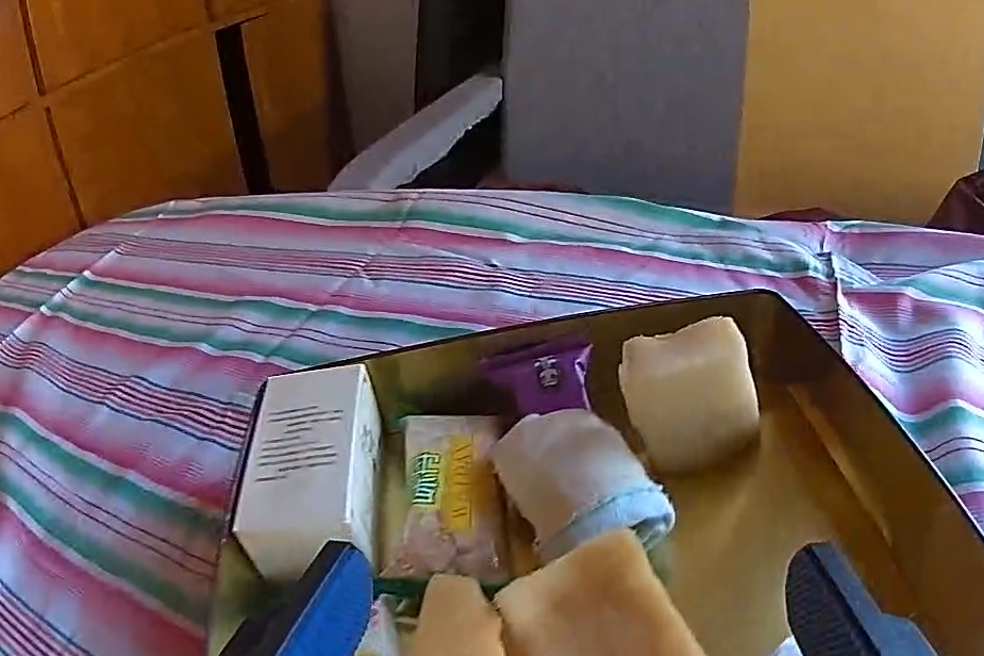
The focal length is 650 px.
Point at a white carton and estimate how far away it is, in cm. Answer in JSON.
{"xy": [311, 469], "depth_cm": 25.0}
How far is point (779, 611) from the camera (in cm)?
24.8
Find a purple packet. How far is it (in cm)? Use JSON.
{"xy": [540, 377], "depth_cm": 31.5}
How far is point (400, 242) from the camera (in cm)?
50.6
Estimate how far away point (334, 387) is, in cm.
28.8
